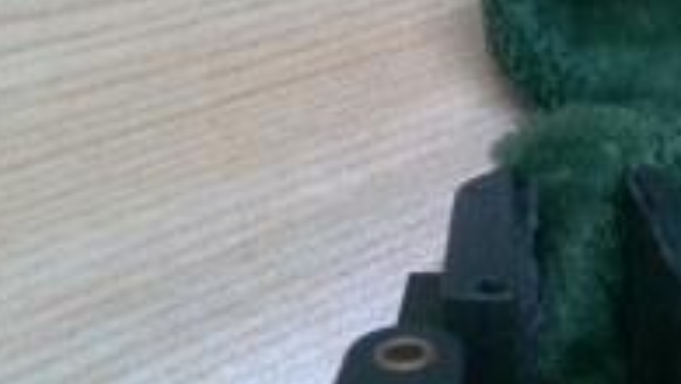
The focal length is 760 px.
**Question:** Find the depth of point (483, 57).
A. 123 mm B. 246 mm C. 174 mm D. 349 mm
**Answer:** A.

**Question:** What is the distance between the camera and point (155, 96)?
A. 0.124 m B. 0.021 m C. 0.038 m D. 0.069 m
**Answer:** A.

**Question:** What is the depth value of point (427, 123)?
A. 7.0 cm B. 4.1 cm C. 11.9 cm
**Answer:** C.

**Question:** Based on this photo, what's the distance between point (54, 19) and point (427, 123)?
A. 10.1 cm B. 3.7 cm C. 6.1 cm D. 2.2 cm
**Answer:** C.

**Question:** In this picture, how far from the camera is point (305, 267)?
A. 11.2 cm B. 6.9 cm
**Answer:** A.

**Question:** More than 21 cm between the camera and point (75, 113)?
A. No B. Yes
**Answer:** A.

